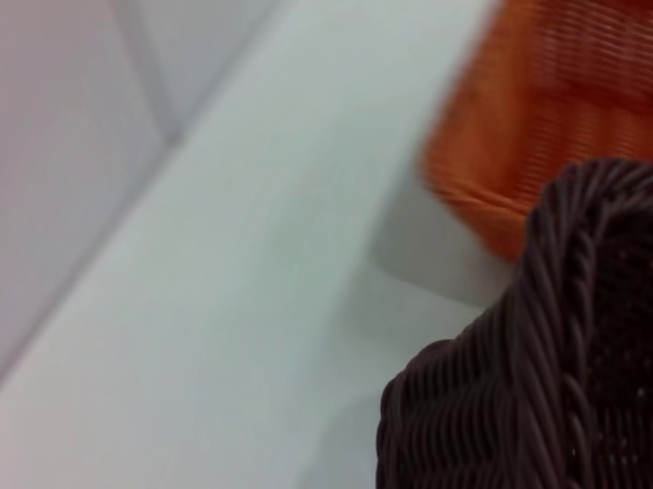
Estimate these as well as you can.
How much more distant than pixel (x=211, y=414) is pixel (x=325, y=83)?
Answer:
about 6in
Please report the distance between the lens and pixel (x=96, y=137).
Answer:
about 18in
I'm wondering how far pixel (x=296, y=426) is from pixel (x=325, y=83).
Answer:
about 11in
